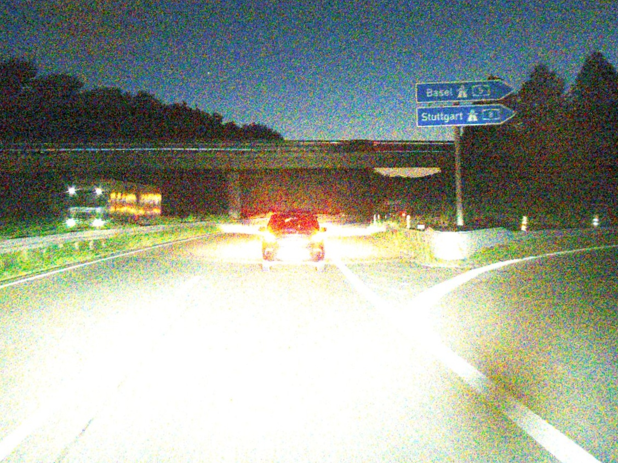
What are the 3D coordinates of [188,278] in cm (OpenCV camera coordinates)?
(-267, 100, 1958)

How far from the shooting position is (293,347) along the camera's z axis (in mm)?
9849

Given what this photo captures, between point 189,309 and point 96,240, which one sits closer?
point 189,309

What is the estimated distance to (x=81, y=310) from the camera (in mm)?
13179

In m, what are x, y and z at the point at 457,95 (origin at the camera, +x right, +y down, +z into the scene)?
(5.62, -4.93, 33.77)

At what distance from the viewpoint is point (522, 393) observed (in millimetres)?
7597

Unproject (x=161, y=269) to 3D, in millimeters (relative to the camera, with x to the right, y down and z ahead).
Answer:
(-3733, 919, 22231)

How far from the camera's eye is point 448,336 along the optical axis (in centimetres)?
1109

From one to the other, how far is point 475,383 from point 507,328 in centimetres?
414

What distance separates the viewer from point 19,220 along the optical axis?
76.3ft

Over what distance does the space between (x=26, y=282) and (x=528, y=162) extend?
4818 centimetres

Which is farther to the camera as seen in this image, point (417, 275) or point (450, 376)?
point (417, 275)

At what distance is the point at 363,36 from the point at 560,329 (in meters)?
23.0

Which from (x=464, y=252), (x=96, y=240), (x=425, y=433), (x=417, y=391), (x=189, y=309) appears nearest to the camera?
(x=425, y=433)

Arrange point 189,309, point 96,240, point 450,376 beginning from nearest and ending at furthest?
point 450,376 → point 189,309 → point 96,240

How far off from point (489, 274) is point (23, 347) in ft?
51.0

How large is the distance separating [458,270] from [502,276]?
1876mm

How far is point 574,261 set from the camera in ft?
94.5

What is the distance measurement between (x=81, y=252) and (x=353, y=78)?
12.2 metres

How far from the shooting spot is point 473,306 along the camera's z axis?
14.9 metres

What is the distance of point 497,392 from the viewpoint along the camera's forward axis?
7.74 metres

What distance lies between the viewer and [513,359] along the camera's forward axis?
9.42m

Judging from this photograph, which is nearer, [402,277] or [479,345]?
[479,345]
